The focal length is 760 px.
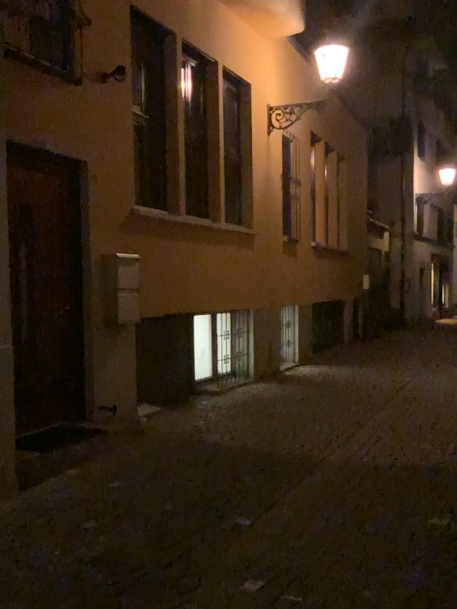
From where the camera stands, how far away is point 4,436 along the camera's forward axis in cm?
492

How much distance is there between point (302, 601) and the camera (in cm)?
341

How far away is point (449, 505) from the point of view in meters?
4.66

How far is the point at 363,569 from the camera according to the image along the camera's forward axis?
3.75 m

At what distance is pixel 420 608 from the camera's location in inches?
129

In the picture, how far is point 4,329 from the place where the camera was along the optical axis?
494 cm

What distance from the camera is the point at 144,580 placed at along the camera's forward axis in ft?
12.0

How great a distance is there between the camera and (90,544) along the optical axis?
4077 millimetres
